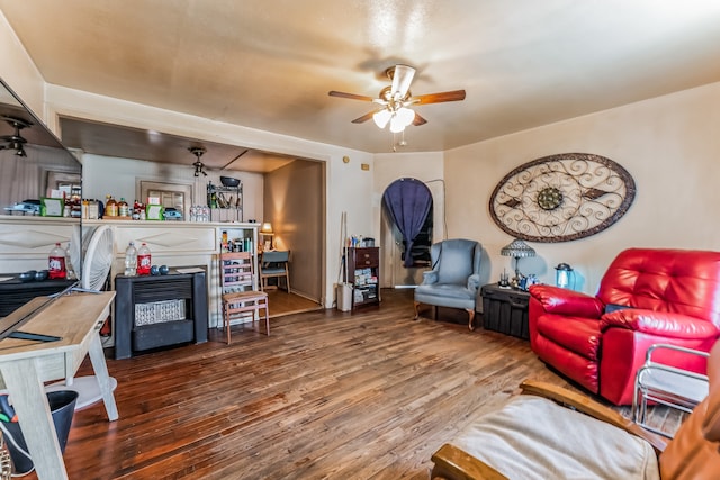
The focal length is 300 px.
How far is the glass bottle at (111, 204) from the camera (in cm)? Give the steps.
Opposite edges: (111, 195), (110, 217)
Physical size ≈ 22.5 cm
Size in the image = √((111 - 110)² + (217 - 195)²) = 22 px
Depth = focal length · physical size / size in the image = 300 · 22.5 / 22 = 306.8 cm
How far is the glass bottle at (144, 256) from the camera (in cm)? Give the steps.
Opposite edges: (144, 242), (144, 275)
Physical size ≈ 33.8 cm
Size in the image = 275 - 242 = 33 px
Depth = focal length · physical size / size in the image = 300 · 33.8 / 33 = 307.3 cm
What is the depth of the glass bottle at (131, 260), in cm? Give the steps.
Opposite edges: (131, 241), (130, 276)
Physical size ≈ 35.1 cm
Size in the image = √((131 - 130)² + (276 - 241)²) = 35 px
Depth = focal length · physical size / size in the image = 300 · 35.1 / 35 = 300.9 cm
